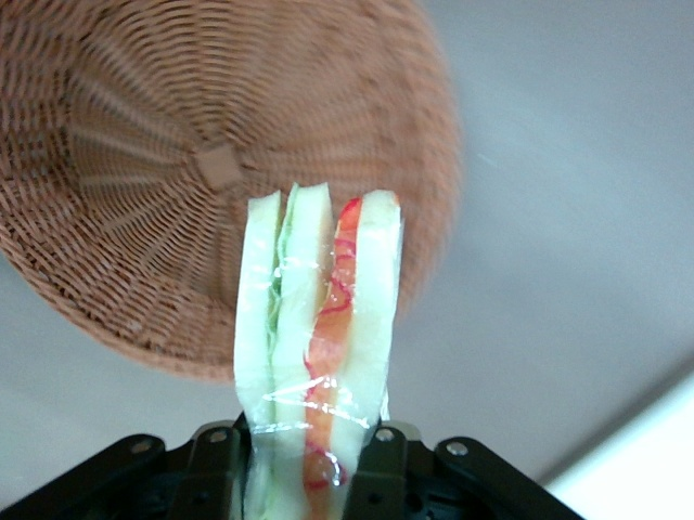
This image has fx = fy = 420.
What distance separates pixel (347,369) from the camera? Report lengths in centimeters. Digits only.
11.6
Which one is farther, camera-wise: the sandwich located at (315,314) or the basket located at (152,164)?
basket
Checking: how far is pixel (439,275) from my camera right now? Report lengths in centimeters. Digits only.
31.9
